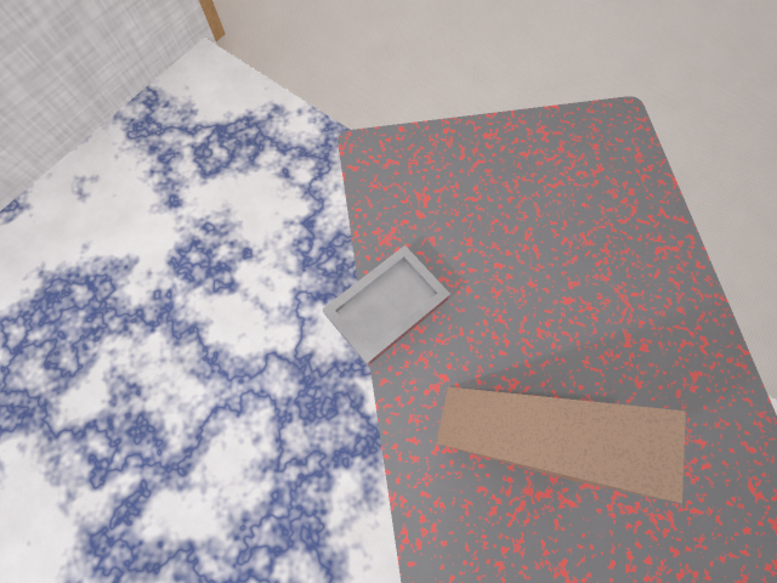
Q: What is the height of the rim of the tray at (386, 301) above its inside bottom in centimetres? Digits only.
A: 0.8
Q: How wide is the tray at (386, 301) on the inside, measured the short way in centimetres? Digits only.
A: 4.6
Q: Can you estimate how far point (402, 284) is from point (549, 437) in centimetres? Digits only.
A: 17.7
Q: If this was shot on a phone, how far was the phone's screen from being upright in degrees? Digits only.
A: 71
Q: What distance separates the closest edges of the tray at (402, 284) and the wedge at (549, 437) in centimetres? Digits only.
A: 5.9
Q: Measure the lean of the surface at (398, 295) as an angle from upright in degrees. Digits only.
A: 90
